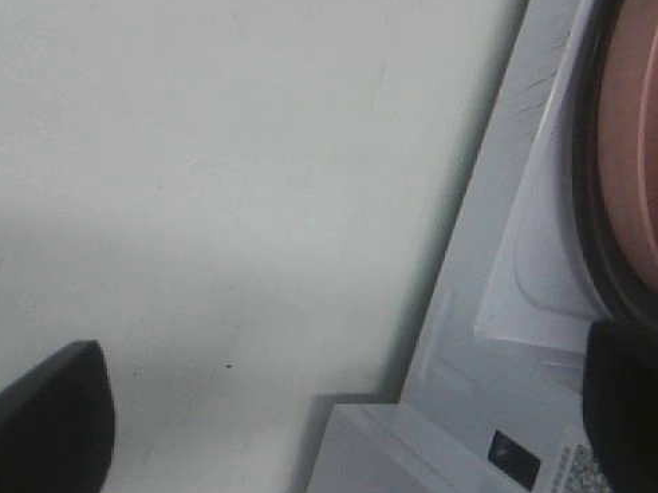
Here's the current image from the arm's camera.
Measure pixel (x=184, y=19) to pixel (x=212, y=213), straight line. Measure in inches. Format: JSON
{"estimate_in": 2.7}
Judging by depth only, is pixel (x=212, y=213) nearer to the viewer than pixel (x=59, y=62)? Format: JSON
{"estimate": false}
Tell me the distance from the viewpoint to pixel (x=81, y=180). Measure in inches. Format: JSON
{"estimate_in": 8.6}
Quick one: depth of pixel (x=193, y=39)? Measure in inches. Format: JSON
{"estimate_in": 8.8}
